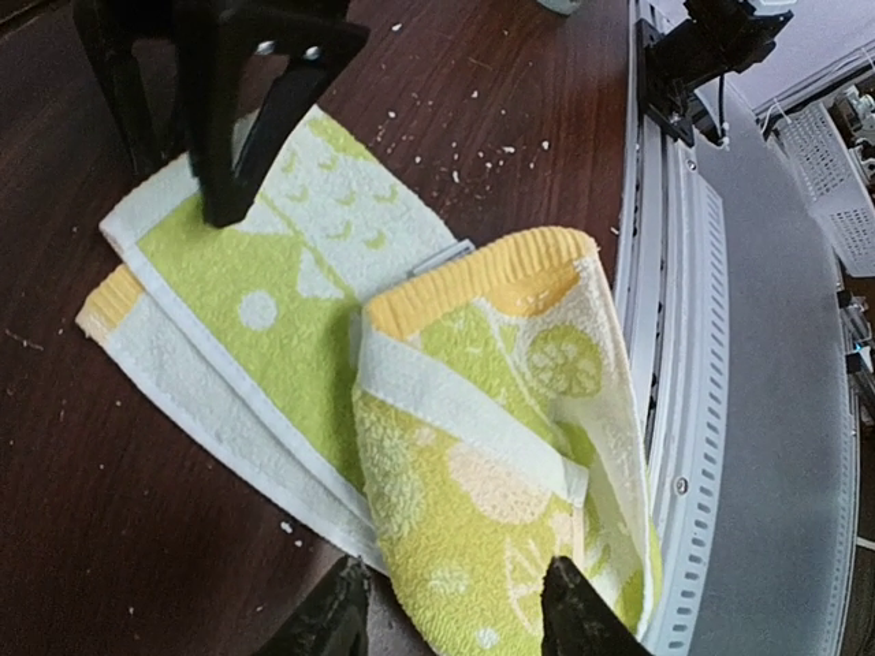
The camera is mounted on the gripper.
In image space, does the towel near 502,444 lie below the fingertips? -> no
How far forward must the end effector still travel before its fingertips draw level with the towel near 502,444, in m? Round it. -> 0.07m
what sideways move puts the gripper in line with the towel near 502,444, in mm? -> right: 17mm
